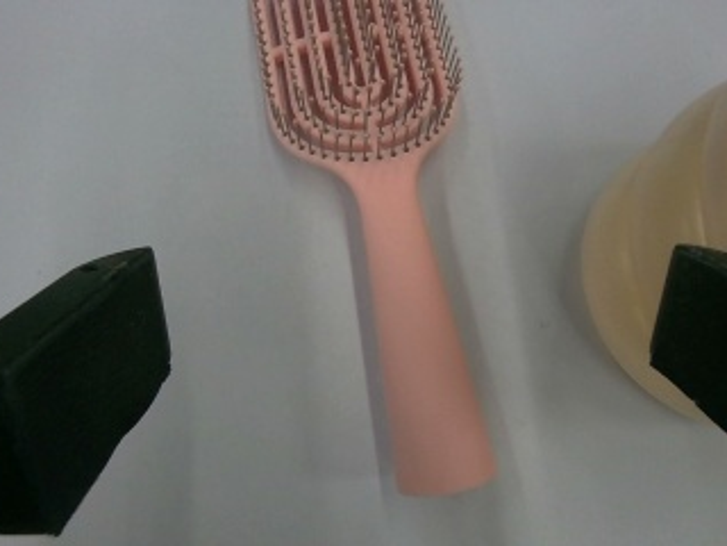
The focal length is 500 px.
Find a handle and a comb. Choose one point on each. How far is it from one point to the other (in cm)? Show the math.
Handle: pixel (437, 424), depth ≈ 14.2 cm
Comb: pixel (360, 55), depth ≈ 18.3 cm
Offset across the image ≈ 12.6 cm
Depth offset = 18.3 − 14.2 = 4.1 cm
Distance = √(offset across the image² + depth offset²) = √(12.6² + 4.1²) = 13.3 cm
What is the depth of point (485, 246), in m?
0.184
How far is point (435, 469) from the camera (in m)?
0.139
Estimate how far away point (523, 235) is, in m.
0.186
